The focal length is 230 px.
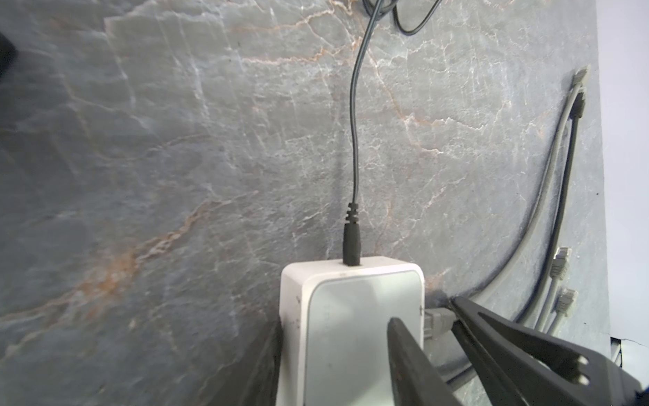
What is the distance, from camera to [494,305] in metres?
0.20

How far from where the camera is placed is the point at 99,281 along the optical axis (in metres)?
0.07

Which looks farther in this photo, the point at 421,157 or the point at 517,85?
the point at 517,85

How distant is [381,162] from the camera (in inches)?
5.33

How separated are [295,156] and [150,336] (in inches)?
3.23

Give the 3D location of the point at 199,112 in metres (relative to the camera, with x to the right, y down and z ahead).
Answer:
(-0.047, -0.032, 0.089)

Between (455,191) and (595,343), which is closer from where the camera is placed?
(455,191)

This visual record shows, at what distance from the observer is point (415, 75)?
0.15m

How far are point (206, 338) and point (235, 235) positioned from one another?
0.04 metres

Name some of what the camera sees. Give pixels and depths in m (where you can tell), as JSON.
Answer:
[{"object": "switch", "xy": [352, 321], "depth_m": 0.090}, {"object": "black power lead", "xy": [352, 241]}]

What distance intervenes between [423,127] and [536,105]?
0.672 ft

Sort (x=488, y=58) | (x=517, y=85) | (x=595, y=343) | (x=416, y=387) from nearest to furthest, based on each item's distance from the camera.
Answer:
(x=416, y=387)
(x=488, y=58)
(x=517, y=85)
(x=595, y=343)

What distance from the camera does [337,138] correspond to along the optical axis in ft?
0.39

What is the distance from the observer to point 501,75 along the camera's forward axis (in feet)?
0.70

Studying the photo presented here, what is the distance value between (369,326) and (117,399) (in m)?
0.09

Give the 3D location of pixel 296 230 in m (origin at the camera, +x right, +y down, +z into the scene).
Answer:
(-0.013, 0.012, 0.108)

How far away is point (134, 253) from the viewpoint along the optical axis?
0.08 metres

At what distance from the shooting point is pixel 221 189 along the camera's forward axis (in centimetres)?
9.2
